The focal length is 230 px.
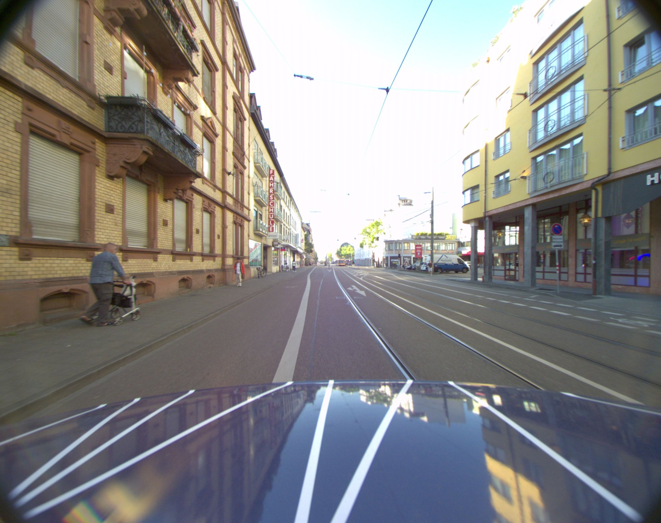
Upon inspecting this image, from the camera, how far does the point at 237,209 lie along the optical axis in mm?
15420

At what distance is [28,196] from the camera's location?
184 inches

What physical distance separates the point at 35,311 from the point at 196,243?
628 centimetres

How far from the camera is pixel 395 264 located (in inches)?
2068

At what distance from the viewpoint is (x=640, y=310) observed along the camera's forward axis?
8382 mm

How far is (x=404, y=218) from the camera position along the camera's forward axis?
58.1m

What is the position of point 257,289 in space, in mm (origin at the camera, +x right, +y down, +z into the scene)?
(-4319, 1480, 13569)

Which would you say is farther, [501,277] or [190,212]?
[501,277]

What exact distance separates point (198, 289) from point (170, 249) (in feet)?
8.04

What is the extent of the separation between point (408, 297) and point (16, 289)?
12050mm

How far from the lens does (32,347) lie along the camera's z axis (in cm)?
410

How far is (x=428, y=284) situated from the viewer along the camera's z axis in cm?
1843

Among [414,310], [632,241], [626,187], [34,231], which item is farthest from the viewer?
[632,241]

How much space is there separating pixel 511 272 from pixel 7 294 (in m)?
24.8

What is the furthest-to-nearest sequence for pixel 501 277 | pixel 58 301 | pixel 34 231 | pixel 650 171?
1. pixel 501 277
2. pixel 650 171
3. pixel 58 301
4. pixel 34 231

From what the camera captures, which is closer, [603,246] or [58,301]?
[58,301]

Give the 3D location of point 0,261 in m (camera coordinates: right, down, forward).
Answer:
(-5.87, -0.05, 4.11)

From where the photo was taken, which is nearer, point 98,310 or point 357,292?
point 98,310

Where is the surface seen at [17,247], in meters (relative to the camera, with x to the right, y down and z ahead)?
(-5.84, -0.31, 4.32)

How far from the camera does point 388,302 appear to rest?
9.78 metres

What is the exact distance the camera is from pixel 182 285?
9.71 m

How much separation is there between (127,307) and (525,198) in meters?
19.1

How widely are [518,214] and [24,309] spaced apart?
2290 cm
